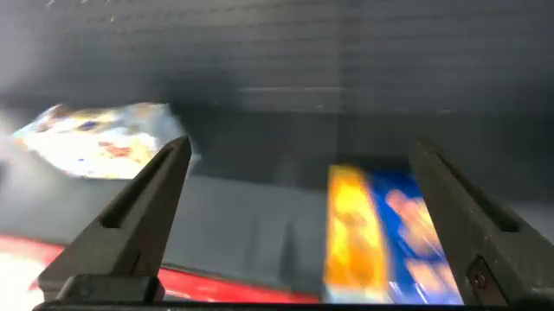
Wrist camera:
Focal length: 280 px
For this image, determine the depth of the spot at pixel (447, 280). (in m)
0.259 metres
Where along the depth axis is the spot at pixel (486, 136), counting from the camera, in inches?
15.7 inches
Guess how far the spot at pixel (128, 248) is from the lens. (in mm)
73 millimetres
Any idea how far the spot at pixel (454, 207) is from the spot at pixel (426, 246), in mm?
221 millimetres
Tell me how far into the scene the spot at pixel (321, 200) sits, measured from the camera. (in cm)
37.9 centimetres
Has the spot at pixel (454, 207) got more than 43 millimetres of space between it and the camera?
yes
